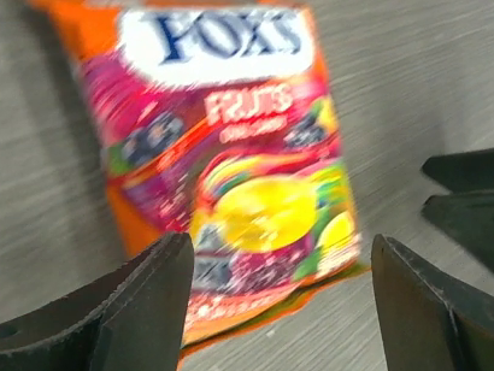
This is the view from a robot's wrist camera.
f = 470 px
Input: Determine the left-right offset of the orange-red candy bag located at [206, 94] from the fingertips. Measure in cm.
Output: 2.8 cm to the left.
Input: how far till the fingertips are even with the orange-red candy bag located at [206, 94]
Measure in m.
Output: The orange-red candy bag located at [206, 94] is 0.057 m ahead.
